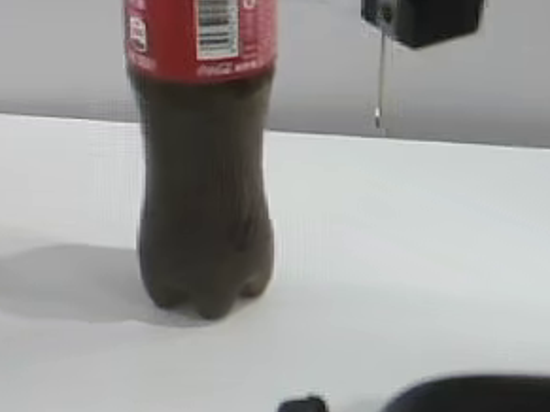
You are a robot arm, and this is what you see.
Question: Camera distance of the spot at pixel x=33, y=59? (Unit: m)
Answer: The spot at pixel x=33, y=59 sits about 0.624 m away.

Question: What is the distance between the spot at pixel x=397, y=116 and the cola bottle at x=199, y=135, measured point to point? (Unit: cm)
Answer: Estimated: 27.9 cm.

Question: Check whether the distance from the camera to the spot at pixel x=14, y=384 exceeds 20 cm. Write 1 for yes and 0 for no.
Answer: 1

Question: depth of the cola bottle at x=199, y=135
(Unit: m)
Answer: It's roughly 0.378 m from the lens.

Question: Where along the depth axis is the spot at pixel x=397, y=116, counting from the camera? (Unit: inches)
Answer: Approximately 24.8 in.

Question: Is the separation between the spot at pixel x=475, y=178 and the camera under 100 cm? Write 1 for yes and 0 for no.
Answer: 1

